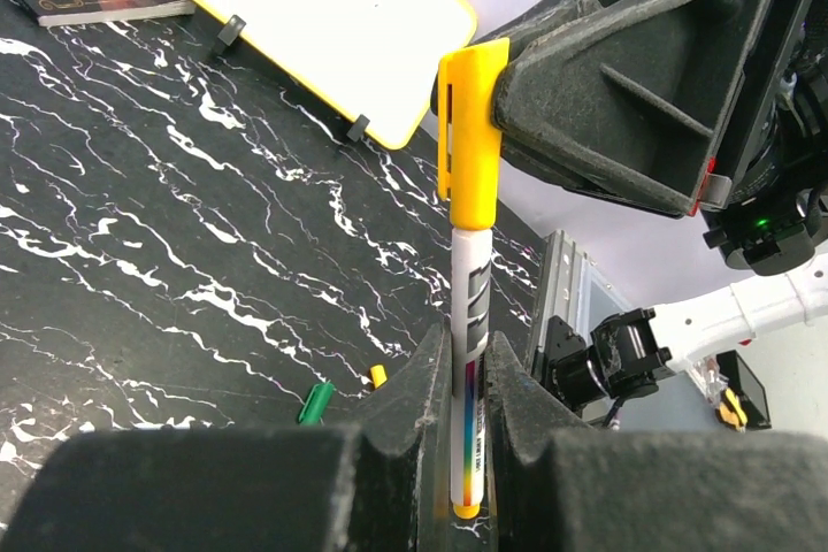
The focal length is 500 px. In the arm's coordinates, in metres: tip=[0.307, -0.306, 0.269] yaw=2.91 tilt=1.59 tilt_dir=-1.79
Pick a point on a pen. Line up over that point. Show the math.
Pen: pixel (468, 150)
Spot straight below the gripper: (182, 520)
Error right in the image ≈ -0.041 m, ignoring height (the point only appears right of the landing spot because of the viewpoint)
Error up in the image ≈ 0.009 m
Image right, in the arm's axes = (cos(yaw), sin(yaw)) = (cos(2.91), sin(2.91)) = (-0.973, 0.230)
Image up, in the arm's axes = (-sin(yaw), cos(yaw)) = (-0.230, -0.973)
Move = error right * image right + error up * image up = -0.041 * (-0.973, 0.230) + 0.009 * (-0.230, -0.973) = (0.038, -0.018) m
Goal = tip + move = (0.307, -0.306) + (0.038, -0.018) = (0.345, -0.324) m
Distance to move = sqrt(0.038^2 + (-0.018)^2) = 0.042 m
Lined up before moving (within 0.02 m)? 0.042 >= 0.02, so no
